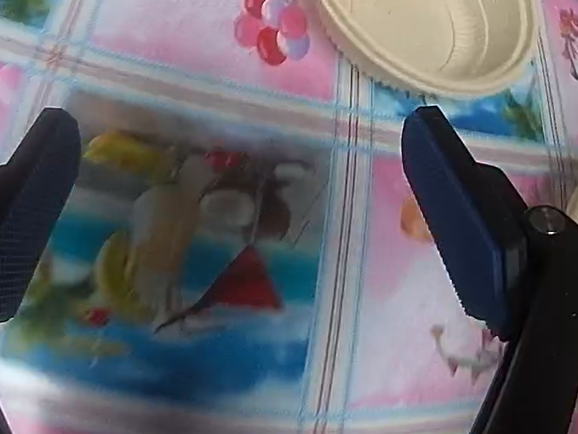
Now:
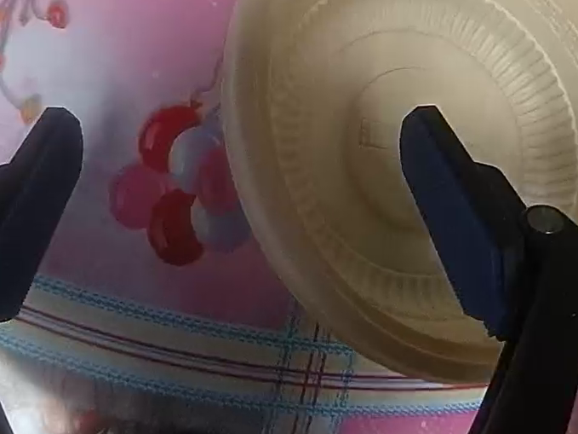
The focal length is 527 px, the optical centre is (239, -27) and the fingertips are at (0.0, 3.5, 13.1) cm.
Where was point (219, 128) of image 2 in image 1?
out of view
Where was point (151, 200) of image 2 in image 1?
[255, 32]
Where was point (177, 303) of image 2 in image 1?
[275, 85]
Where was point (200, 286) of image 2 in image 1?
[286, 76]
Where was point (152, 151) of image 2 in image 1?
[252, 8]
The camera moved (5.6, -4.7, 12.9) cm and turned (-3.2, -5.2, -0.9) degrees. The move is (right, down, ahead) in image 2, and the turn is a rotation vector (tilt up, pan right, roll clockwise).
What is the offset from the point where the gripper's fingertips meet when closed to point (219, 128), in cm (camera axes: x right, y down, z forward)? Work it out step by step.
Same point in image 1: out of view, so can't triangulate
Depth ≈ 14.8 cm
Right of the camera ≈ -0.6 cm
Down from the camera ≈ 4.5 cm
From the fingertips = (right, down, depth) − fingertips = (-0.6, 4.5, 14.8) − (0.0, 3.5, 13.1) = (-0.6, 1.0, 1.7) cm
Between the fingers? maybe
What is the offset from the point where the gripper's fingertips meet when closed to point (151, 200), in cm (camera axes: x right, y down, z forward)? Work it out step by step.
Same point in image 1: (255, 32)
Lens distortion: too large to triangulate
Depth ≈ 13.3 cm
Right of the camera ≈ -2.4 cm
Down from the camera ≈ 6.2 cm
From the fingertips = (right, down, depth) − fingertips = (-2.4, 6.2, 13.3) − (0.0, 3.5, 13.1) = (-2.4, 2.7, 0.2) cm
Between the fingers? no
